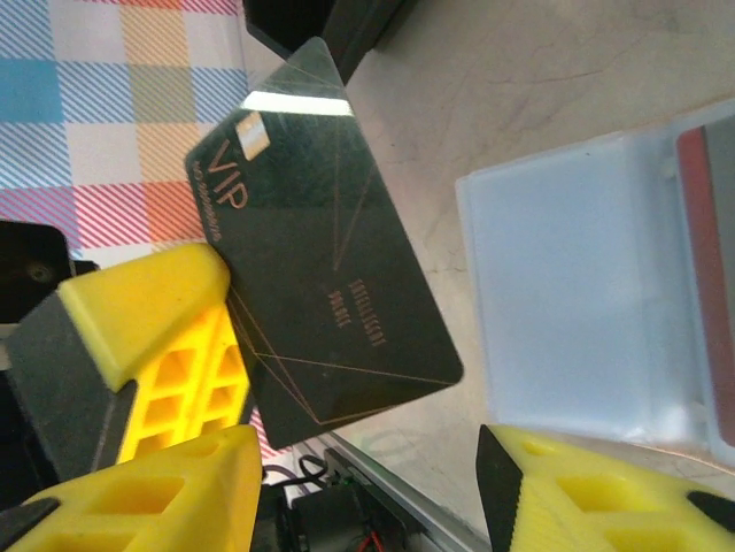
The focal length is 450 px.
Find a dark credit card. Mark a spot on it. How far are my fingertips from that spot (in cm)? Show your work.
Where the fingertips would meet: at (369, 448), depth ≈ 9.3 cm
Dark credit card: at (342, 338), depth ≈ 9.8 cm
Ahead = object depth − fingertip depth = 9.8 − 9.3 = 0.5 cm
Right of the fingertips ≈ -0.6 cm
Down from the fingertips ≈ -2.2 cm
Straight-line distance = √(ahead² + right² + down²) = √(0.5² + (-0.6)² + (-2.2)²) = 2.3 cm
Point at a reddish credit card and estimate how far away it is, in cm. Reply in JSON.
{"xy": [705, 148], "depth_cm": 11.6}
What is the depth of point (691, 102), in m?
0.127
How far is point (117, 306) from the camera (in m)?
0.108
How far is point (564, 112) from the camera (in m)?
0.167
